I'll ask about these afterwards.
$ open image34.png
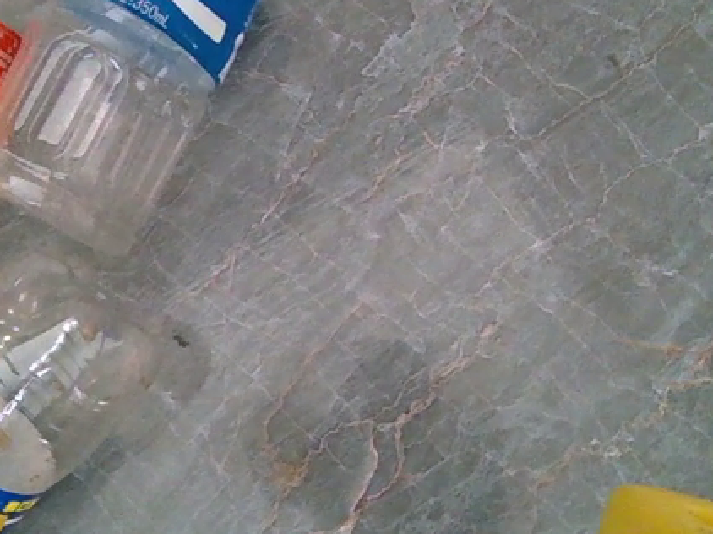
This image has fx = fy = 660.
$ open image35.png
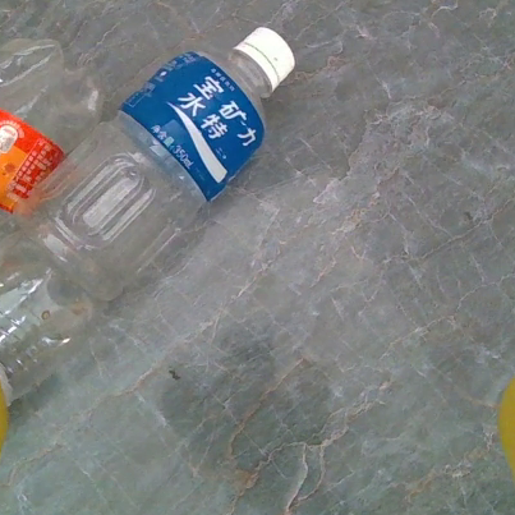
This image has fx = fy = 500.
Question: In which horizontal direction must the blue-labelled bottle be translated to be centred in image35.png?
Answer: Right.

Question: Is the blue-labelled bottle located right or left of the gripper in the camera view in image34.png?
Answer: Left.

